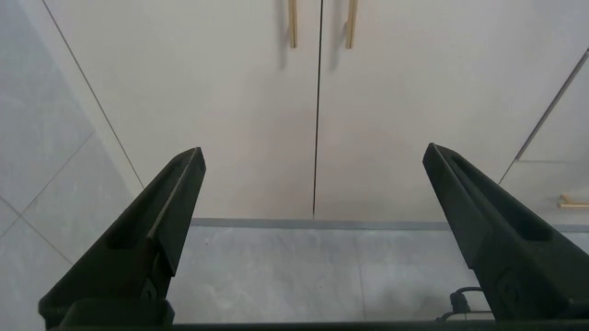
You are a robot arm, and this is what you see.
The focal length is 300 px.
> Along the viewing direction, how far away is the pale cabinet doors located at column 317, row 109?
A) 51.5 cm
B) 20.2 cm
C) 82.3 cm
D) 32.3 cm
A
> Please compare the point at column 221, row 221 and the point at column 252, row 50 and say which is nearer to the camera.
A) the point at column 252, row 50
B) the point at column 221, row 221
A
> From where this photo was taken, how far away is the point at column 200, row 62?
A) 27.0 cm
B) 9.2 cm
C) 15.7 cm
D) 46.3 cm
D
